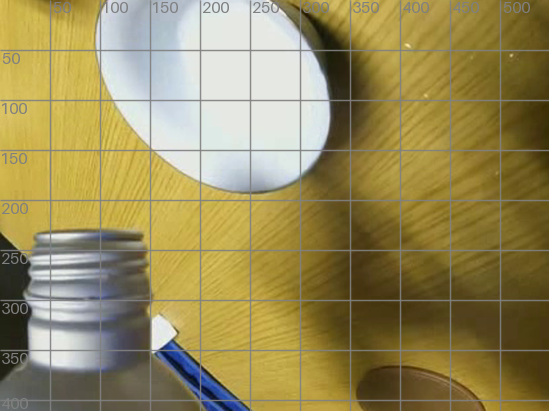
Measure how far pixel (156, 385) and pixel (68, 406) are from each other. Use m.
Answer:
Around 0.020 m
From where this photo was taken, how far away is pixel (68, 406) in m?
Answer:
Around 0.065 m
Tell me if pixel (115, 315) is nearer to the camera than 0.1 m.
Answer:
Yes
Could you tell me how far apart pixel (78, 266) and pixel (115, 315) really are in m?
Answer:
Around 0.014 m
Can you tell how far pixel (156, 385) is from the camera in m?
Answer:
Around 0.079 m
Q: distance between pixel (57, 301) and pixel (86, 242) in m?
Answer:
Around 0.015 m
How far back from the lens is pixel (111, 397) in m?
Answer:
Around 0.070 m
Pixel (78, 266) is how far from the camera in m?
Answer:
Around 0.077 m
